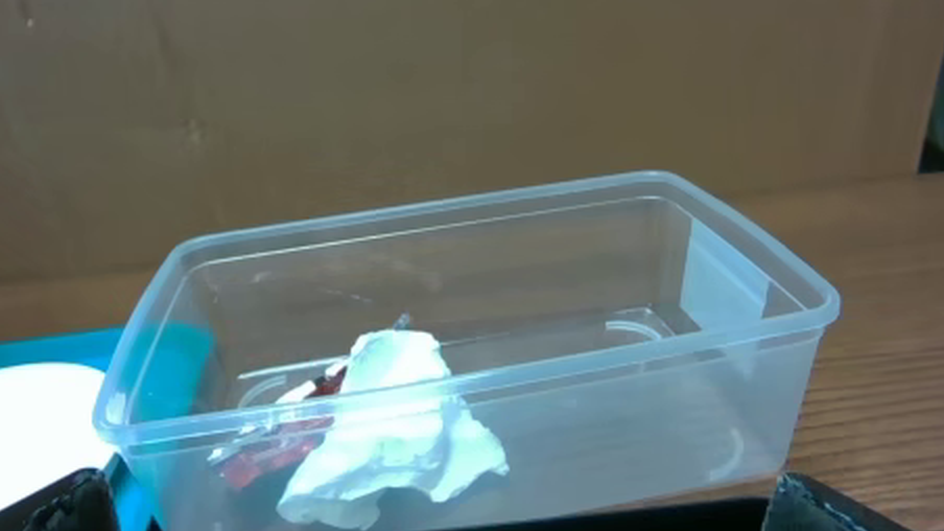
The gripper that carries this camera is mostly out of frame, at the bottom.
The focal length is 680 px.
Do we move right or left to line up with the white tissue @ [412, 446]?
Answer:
left
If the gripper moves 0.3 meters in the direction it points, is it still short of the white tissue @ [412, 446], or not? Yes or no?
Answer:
no
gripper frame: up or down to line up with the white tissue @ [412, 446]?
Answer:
down
